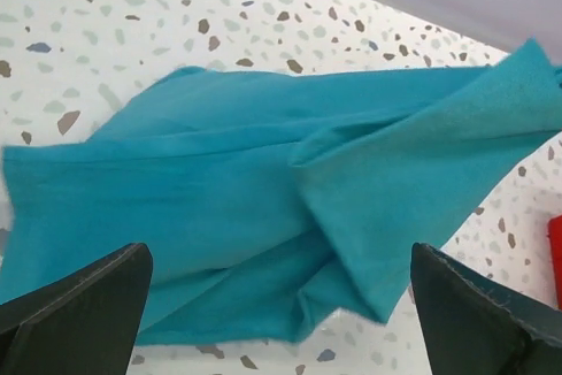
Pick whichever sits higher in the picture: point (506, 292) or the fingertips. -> The fingertips.
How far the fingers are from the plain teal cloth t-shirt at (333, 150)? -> 86 mm.
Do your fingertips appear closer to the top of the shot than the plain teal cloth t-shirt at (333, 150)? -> No.
